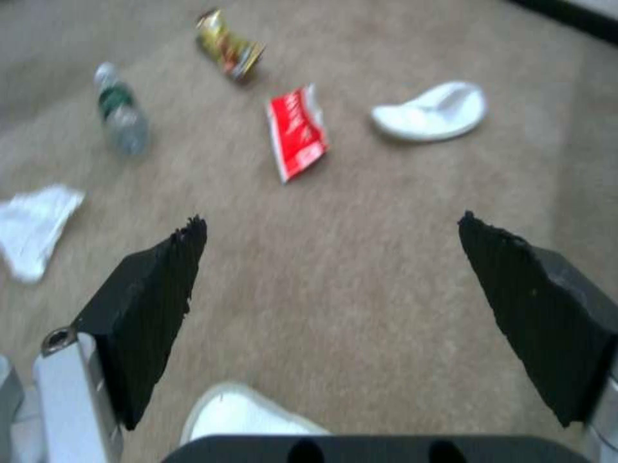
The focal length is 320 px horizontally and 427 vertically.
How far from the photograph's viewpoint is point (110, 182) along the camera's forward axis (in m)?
0.468

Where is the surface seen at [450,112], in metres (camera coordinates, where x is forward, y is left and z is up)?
(0.608, -0.272, 0.176)

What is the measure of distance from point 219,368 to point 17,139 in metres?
0.453

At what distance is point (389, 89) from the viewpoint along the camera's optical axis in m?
0.678

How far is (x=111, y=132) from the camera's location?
1.522 feet

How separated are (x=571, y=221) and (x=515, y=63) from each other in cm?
41.3

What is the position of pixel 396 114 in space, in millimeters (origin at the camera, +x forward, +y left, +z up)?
(585, -161, 166)

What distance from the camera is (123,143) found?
478 mm

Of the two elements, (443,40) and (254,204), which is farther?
(443,40)

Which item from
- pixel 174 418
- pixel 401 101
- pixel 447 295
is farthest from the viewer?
pixel 401 101

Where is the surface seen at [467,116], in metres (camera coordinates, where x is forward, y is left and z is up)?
(0.611, -0.307, 0.172)

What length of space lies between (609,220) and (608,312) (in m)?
0.653

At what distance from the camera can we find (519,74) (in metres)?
0.771

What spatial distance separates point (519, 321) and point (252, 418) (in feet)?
0.901

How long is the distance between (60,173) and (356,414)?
498 millimetres

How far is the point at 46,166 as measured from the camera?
47.0 centimetres

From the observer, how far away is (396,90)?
0.675 m

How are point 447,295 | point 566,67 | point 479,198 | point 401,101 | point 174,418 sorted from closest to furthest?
point 174,418
point 447,295
point 479,198
point 401,101
point 566,67

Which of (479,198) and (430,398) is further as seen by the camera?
(479,198)

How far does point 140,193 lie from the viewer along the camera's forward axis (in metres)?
0.465

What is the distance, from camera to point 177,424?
32.2 cm

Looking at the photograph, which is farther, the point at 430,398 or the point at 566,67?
the point at 566,67

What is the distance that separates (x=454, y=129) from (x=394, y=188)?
0.576ft
